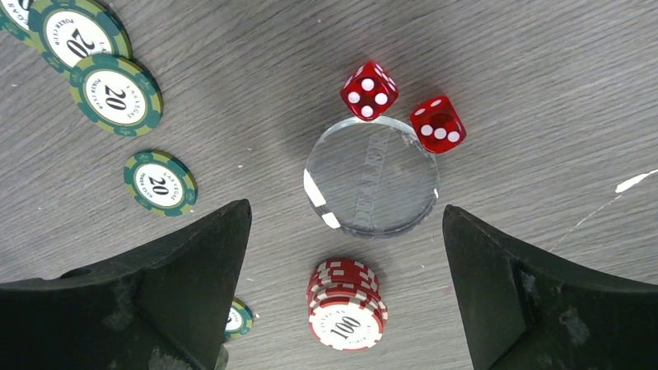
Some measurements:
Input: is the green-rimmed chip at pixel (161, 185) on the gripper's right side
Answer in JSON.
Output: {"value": false}
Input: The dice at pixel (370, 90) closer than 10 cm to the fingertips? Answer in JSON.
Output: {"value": true}
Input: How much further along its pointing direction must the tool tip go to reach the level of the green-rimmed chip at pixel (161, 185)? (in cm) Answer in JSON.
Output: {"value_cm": 3.3}
